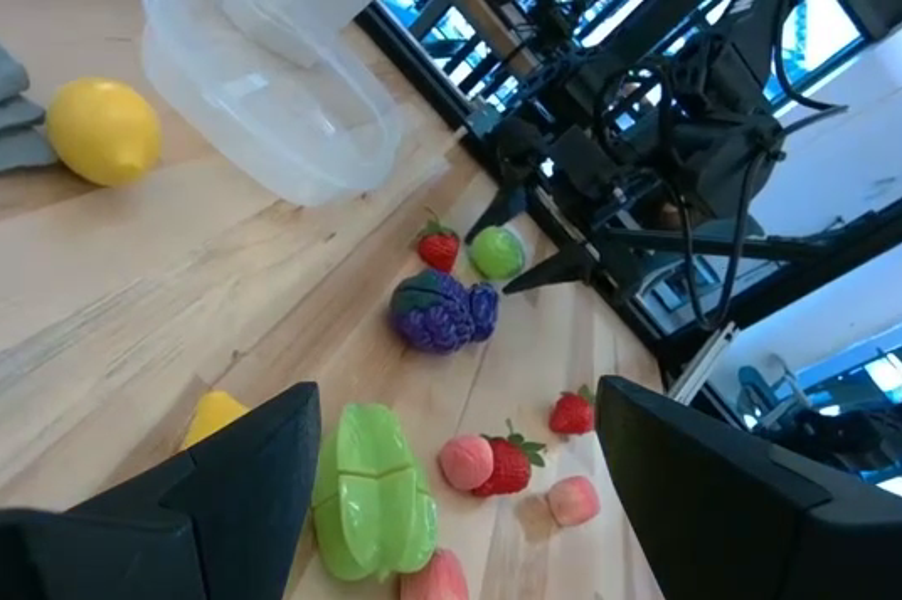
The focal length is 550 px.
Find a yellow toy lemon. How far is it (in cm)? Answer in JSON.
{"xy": [103, 128], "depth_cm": 22.1}
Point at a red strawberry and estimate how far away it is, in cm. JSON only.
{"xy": [514, 451], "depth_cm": 31.3}
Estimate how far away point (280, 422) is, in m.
0.08
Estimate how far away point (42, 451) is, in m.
0.17
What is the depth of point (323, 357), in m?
0.29
